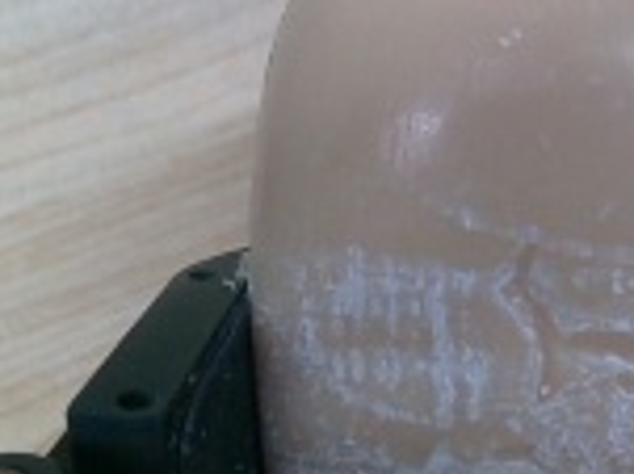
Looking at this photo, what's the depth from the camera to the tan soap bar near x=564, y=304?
Estimated at 62 mm.
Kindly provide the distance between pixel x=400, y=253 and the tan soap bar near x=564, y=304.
It comes to 12 mm.
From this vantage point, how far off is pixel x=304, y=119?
It's about 68 mm away.
